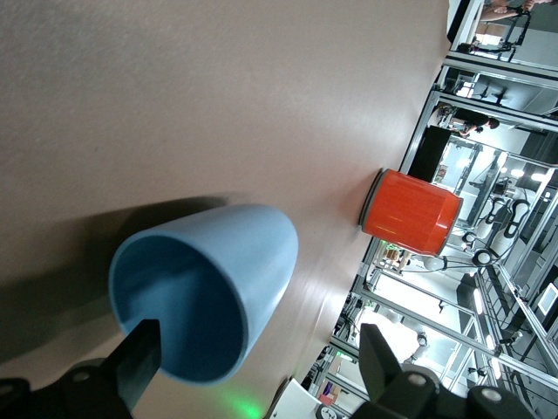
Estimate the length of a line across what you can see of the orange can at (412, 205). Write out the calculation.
True size ≈ 16.5 cm
Edges: (397, 244), (422, 180)
Apparent size = √((422 − 397)² + (244 − 180)²) = 69 px
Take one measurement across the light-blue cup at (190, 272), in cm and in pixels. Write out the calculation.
True size ≈ 7.5 cm
Edges: (129, 237), (269, 319)
Apparent size = √((269 − 129)² + (319 − 237)²) = 162 px
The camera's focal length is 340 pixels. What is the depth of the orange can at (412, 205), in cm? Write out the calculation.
Distance from the camera = focal length × true size / apparent size = 340 × 16.5 / 69 = 81.3 cm
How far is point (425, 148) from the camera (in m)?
1.733
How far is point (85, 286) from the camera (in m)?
0.154
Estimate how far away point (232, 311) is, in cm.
19.3
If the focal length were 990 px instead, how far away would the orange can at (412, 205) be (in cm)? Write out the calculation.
Distance from the camera = focal length × true size / apparent size = 990 × 16.5 / 69 = 236.7 cm
